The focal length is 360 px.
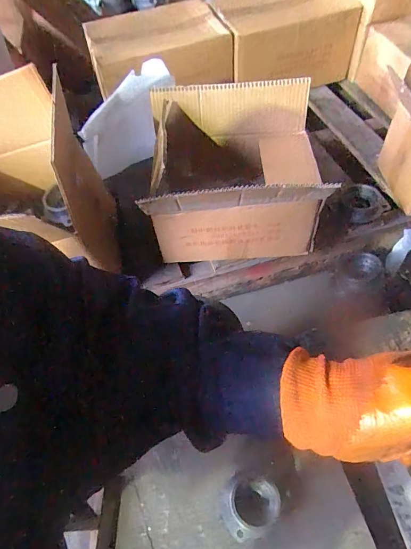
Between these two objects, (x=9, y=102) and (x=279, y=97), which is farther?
(x=279, y=97)

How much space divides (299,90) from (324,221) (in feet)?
0.900

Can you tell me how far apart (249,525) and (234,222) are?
1.739ft

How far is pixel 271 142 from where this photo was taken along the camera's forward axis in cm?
74.3

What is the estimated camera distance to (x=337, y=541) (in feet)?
2.004

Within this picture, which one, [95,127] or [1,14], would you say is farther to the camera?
[1,14]

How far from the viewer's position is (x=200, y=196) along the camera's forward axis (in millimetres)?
556

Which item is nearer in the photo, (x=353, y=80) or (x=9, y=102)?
(x=9, y=102)

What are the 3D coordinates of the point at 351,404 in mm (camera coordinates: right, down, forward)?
(86, 76, 210)

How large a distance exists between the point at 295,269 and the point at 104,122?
0.518m

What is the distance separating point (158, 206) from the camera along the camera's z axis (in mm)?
574

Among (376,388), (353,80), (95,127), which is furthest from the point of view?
(353,80)

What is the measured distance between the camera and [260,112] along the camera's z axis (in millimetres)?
694

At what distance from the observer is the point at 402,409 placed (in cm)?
19.8

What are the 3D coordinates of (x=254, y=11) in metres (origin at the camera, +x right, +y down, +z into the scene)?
(0.122, -0.651, 0.884)

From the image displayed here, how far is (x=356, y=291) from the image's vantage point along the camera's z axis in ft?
2.678

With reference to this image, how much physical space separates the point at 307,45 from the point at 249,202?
1.878 feet

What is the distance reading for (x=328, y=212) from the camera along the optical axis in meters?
0.798

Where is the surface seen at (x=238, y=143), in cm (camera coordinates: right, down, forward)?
(7.0, -27.4, 74.7)

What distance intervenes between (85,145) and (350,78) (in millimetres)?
805

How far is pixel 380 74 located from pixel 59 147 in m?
0.885

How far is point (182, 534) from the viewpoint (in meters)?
0.629

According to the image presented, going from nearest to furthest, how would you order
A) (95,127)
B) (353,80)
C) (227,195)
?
(227,195) → (95,127) → (353,80)
